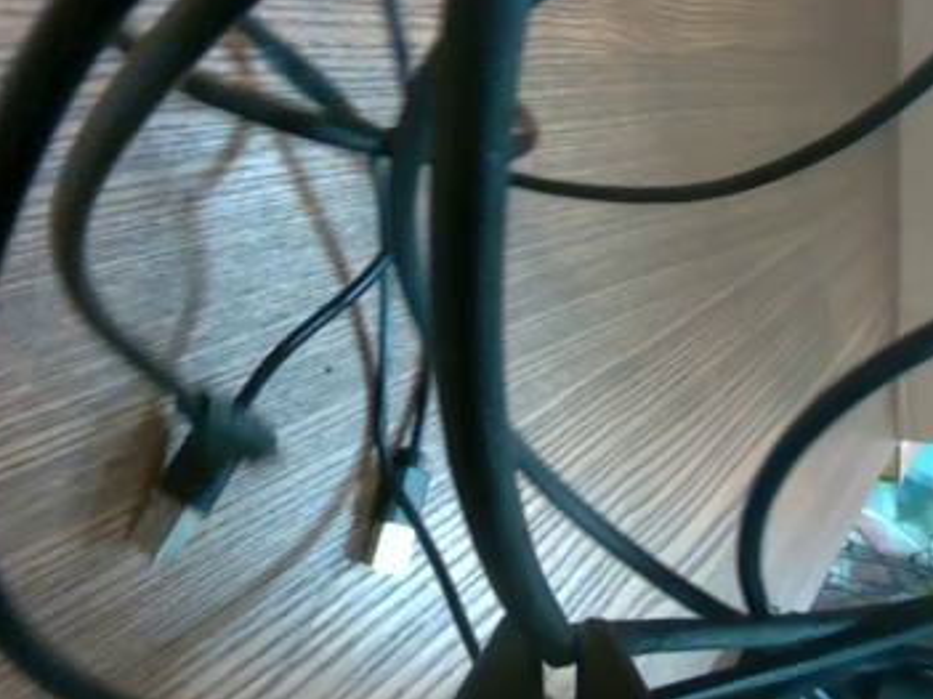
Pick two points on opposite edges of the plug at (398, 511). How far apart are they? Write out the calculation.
Real span ≈ 3.6 cm
Edge pixels: (382, 573), (414, 450)
Span in the image = √((414 - 382)² + (573 - 450)²) = 127 px
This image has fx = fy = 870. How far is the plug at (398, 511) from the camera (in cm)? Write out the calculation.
Depth = focal length × real span / span in the image = 870 × 3.6 / 127 = 24.7 cm
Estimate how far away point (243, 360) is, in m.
0.200
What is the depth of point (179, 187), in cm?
18.3
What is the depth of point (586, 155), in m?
0.321
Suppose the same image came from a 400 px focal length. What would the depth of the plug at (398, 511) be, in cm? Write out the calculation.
Depth = focal length × real span / span in the image = 400 × 3.6 / 127 = 11.3 cm
